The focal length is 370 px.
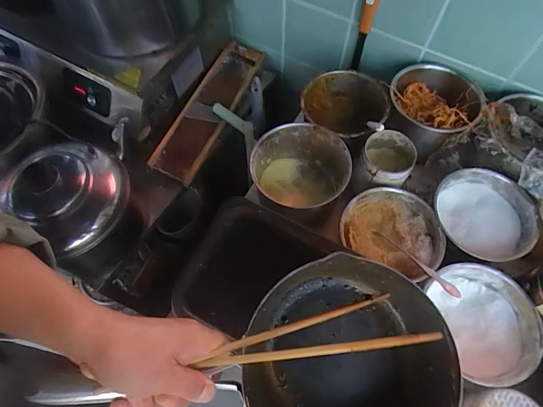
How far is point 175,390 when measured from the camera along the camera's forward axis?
294mm

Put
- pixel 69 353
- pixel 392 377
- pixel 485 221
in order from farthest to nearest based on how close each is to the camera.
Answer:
pixel 485 221, pixel 392 377, pixel 69 353

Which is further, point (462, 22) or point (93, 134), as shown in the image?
point (93, 134)

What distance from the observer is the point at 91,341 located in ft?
0.893

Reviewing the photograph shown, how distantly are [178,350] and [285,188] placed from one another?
39.7cm

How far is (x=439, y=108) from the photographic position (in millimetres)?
594

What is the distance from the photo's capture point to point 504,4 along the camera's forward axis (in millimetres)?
534

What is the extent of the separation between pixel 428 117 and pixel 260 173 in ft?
0.953

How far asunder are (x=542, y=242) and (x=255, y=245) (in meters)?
0.419

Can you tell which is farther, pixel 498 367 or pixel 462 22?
pixel 462 22

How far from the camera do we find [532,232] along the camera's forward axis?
540 mm

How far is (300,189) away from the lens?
0.648 metres

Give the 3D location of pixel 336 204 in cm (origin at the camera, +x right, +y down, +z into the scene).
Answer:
(9.8, 0.2, 56.1)

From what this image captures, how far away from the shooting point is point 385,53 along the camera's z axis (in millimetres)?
639

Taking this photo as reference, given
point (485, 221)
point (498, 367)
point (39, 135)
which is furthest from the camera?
point (39, 135)

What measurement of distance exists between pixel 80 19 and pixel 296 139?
52.0 cm

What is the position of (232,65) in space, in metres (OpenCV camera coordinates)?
(-0.092, -0.320, 0.846)

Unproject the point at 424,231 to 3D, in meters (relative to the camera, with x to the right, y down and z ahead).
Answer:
(0.225, 0.041, 0.549)

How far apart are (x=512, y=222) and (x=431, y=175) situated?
0.465 feet

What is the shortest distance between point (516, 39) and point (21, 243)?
0.724 meters

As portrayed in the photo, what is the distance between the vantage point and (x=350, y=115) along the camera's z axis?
65.2 cm

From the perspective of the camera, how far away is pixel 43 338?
0.953 ft

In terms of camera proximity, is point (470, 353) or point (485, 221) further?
point (485, 221)
